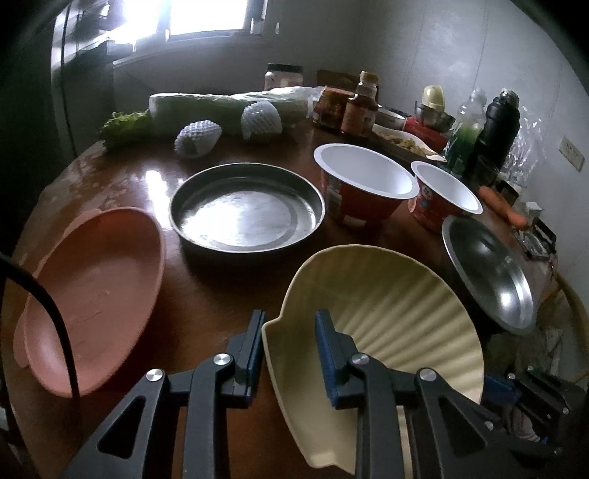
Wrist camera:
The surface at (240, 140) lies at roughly 33.0cm from the camera.
